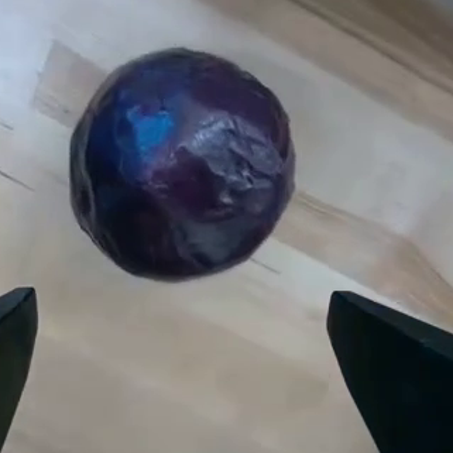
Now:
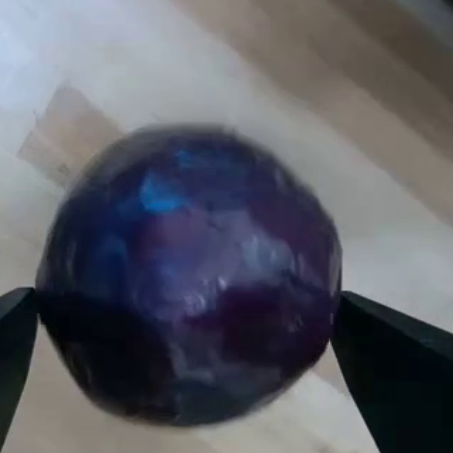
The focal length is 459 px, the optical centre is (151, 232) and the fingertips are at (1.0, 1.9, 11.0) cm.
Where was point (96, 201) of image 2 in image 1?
[89, 120]
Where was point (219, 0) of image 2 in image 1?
out of view
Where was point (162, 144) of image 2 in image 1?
[130, 69]
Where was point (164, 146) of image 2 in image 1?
[131, 70]
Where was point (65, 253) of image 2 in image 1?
[78, 163]
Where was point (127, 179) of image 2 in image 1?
[108, 100]
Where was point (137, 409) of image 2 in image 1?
[152, 265]
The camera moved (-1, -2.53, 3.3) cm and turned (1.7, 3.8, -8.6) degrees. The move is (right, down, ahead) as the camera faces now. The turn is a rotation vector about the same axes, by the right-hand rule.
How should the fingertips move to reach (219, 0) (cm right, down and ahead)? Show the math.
Same point in image 1: out of view, so can't triangulate
Depth: about 11.2 cm
Right of the camera = (x - centre x) * depth / focal length = (219 - 151) * 11.2 / 459 = 1.7 cm
Down from the camera = (y - centre y) * depth / focal length = (0 - 232) * 11.2 / 459 = -5.7 cm
Offset = (right, down, depth) - fingertips = (1.7, -5.7, 11.2) - (1.0, 1.9, 11.0) = (0.7, -7.6, 0.2) cm
Would closing now pinch that exact spot? no
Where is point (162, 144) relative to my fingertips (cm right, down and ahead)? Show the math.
Same point in image 1: (130, 69)
Lens distortion: small
With the camera's turn undone = (130, 69) rotated by (-1.7, -3.8, 8.6) degrees = (123, 80)
Disparity in y = 80 - 144 = -64 px
Pixels from centre = 80 - 232 = -152 px
Depth = (focal length * move down - pixels from centre * move ahead) / disparity = (459 * (-2.53) - (-152) * 3.3) / (-64) = (-1161.27 - (-501.6)) / (-64) = -659.67 / (-64) = 10.3 cm
Right of the camera = (x - centre x) * depth / focal length = (162 - 151) * 10.3 / 459 = 0.2 cm
Down from the camera = (y - centre y) * depth / focal length = (144 - 232) * 10.3 / 459 = -2.0 cm
Offset = (right, down, depth) - fingertips = (0.2, -2.0, 10.3) - (1.0, 1.9, 11.0) = (-0.8, -3.9, -0.7) cm
Would closing now pinch that exact spot? no
